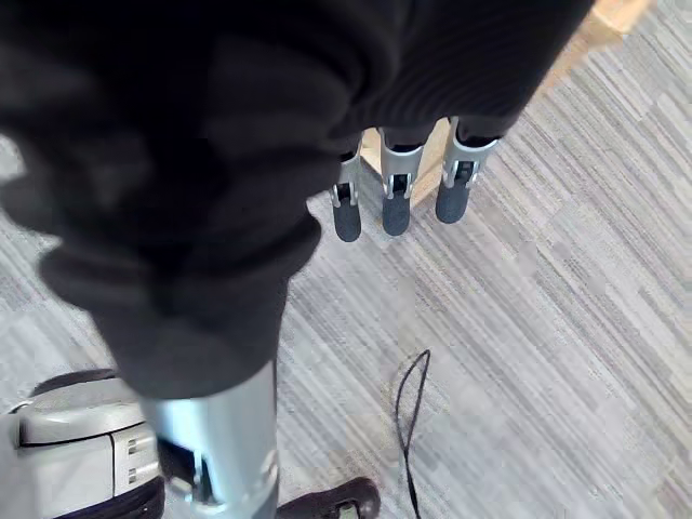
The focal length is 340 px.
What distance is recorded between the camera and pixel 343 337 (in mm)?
654

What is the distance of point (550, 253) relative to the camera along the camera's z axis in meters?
0.685

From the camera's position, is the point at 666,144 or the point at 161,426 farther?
the point at 666,144

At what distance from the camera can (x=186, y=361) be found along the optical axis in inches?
2.92

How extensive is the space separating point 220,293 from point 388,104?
0.053 metres

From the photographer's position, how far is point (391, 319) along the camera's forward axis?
0.661 metres

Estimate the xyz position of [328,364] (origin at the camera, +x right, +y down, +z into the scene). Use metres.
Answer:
(-0.003, 0.169, 0.649)

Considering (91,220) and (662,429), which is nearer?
(91,220)

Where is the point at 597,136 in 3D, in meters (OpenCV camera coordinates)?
(0.556, -0.290, 0.710)

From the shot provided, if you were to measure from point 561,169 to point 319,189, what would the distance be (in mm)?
811

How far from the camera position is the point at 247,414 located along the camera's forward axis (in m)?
0.092

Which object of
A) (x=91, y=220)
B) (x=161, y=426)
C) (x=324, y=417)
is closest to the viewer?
(x=91, y=220)

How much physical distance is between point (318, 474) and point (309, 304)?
0.314 metres

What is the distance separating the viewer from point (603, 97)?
0.719m

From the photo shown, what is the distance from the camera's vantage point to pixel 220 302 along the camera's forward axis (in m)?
0.068

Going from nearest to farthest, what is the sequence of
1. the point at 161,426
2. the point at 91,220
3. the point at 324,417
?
the point at 91,220 < the point at 161,426 < the point at 324,417

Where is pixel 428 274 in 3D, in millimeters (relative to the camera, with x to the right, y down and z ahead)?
(194, -4, 670)

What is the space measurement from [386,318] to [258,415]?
581mm

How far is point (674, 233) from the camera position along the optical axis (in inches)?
27.99

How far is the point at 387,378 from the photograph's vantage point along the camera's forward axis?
655 millimetres

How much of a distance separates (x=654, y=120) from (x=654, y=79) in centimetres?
9.9

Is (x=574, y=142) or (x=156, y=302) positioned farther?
(x=574, y=142)

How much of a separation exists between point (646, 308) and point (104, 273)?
0.936 m
